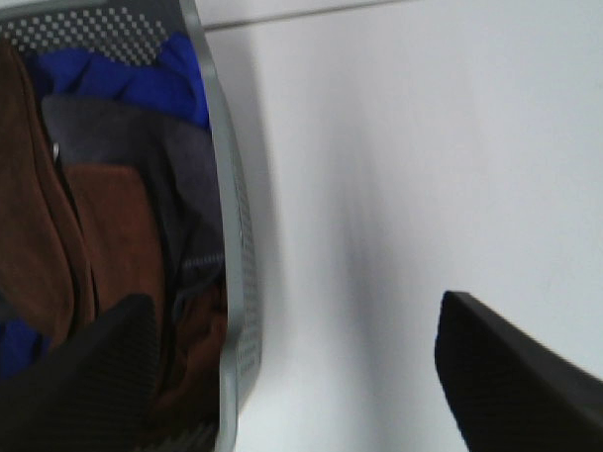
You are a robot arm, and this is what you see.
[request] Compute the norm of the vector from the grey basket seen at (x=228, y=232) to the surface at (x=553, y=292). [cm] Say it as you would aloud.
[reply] thirty-one centimetres
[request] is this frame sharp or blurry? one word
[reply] Blurry
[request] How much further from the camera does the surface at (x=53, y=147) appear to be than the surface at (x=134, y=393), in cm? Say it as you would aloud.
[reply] twenty-eight centimetres
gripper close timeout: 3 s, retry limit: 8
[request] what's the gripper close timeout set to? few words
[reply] 3 s
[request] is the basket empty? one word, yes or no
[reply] No
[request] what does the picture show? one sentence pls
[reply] A grey basket holding brown, dark grey and blue cloth items sits on a plain white surface, with dark gripper tips at the bottom of the frame.
